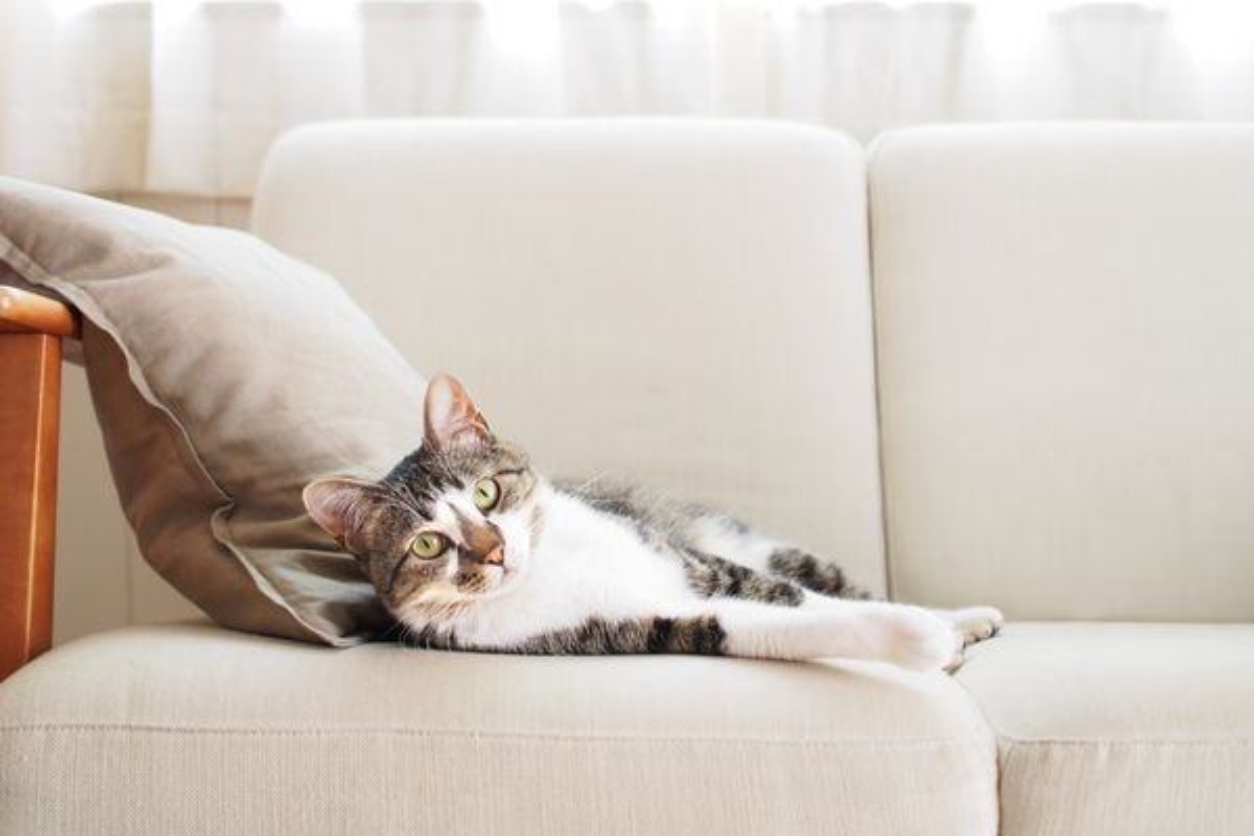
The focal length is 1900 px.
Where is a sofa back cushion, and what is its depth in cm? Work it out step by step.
Location: (623, 295)
Edge pixels: (272, 151), (874, 421)
Apparent size = sqrt((874 - 272)^2 + (421 - 151)^2) = 660 px
Real size ≈ 66.7 cm
Depth = focal length * real size / apparent size = 1900 * 66.7 / 660 = 192.0 cm
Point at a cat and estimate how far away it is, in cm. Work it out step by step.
Location: (598, 563)
Edge pixels: (304, 494), (993, 632)
Apparent size = sqrt((993 - 304)^2 + (632 - 494)^2) = 703 px
Real size ≈ 53.5 cm
Depth = focal length * real size / apparent size = 1900 * 53.5 / 703 = 144.6 cm
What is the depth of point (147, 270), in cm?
146.8
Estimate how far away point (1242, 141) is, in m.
1.952
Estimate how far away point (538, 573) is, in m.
1.473
